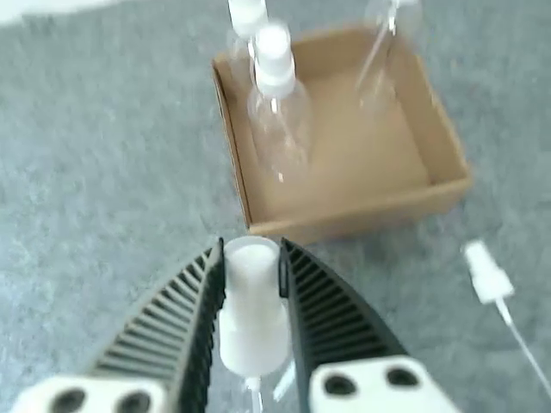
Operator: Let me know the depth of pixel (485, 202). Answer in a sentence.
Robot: Pixel (485, 202) sits about 31.0 cm away.
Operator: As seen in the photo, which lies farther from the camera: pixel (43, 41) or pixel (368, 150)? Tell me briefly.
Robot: pixel (43, 41)
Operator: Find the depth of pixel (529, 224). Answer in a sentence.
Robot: It's 30.1 cm away.
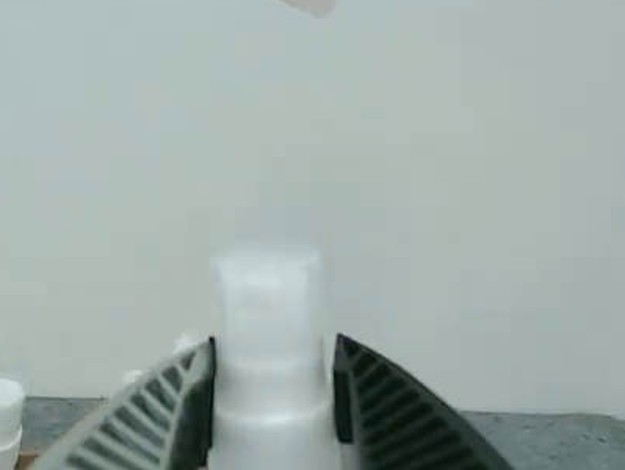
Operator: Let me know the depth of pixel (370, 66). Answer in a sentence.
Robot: Pixel (370, 66) sits about 57.5 cm away.
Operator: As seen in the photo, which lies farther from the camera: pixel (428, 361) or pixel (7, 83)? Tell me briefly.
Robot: pixel (428, 361)
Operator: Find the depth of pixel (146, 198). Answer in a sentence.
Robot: It's 53.9 cm away.
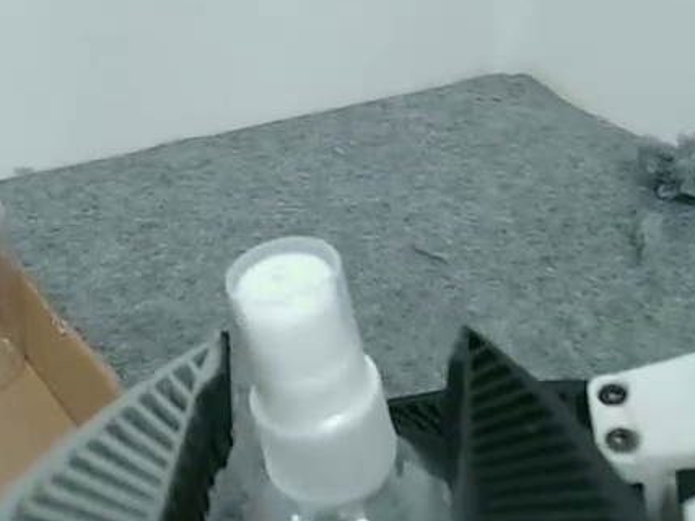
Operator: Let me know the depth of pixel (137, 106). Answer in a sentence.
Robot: Pixel (137, 106) sits about 55.2 cm away.
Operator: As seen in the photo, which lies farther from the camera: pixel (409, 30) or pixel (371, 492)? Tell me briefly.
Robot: pixel (409, 30)
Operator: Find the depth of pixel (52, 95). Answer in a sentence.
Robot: It's 50.3 cm away.
